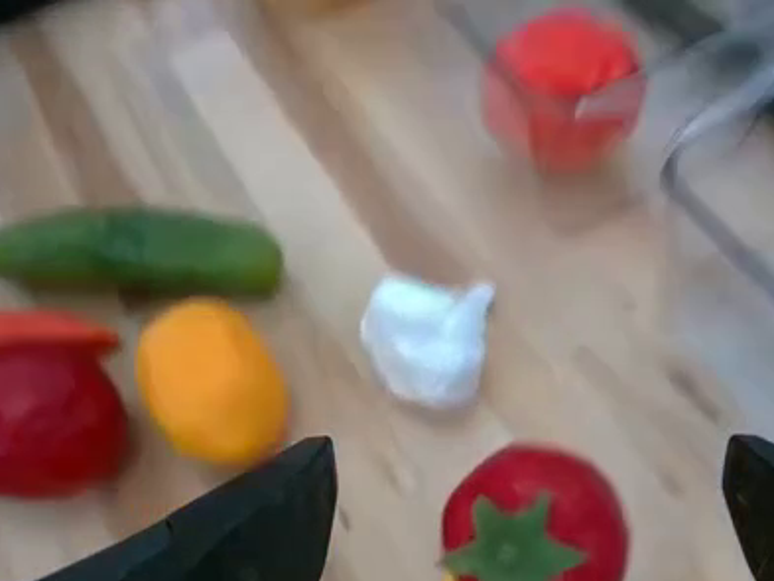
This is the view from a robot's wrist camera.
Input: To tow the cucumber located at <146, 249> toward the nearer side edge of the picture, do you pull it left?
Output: yes
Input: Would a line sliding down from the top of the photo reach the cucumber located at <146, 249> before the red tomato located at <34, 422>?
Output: yes
